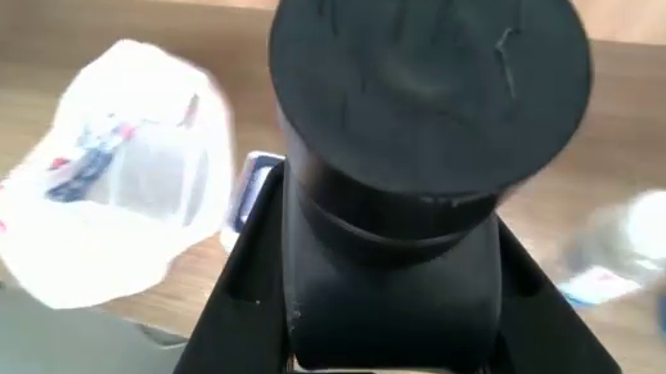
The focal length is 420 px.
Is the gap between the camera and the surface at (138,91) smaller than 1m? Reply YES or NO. YES
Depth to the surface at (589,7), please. 49.9cm
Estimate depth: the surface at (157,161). 54.6cm
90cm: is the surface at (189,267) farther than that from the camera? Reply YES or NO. NO
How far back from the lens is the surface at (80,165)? 54.3cm
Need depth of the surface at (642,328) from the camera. 40.0cm
